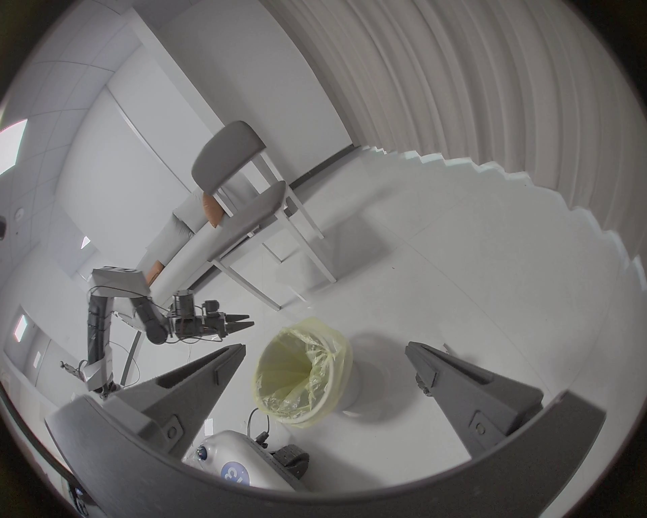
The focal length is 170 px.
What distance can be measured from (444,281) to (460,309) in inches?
4.52

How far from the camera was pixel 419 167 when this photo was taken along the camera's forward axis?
103.6cm

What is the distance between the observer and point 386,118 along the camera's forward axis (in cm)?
117.0

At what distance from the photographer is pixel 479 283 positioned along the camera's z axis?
1.475 ft

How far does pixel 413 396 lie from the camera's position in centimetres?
37.0

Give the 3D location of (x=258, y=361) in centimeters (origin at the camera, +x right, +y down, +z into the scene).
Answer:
(-17.7, 28.0, 42.7)

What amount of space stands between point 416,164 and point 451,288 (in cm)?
101.3

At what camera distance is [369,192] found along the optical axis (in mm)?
1159

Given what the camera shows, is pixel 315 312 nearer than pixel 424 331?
No

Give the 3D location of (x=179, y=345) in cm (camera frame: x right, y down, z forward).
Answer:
(-132.3, 78.0, 122.0)

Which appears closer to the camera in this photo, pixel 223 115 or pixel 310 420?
pixel 310 420

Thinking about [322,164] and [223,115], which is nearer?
[223,115]

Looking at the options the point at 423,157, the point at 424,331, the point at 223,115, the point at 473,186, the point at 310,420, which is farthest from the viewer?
the point at 223,115

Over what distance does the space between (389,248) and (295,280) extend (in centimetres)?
52.2

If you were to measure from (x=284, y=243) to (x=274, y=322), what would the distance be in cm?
65.6

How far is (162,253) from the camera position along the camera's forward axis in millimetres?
1763

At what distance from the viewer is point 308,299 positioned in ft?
2.674

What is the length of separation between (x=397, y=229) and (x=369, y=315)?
1.452 ft

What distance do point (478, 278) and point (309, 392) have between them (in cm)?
60.7

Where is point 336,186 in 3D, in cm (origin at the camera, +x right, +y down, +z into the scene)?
(12.1, -67.7, 152.8)

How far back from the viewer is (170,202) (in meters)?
1.745

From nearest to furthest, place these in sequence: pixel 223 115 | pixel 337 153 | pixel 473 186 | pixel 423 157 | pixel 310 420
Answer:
pixel 310 420, pixel 473 186, pixel 423 157, pixel 223 115, pixel 337 153

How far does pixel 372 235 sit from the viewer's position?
0.868 m
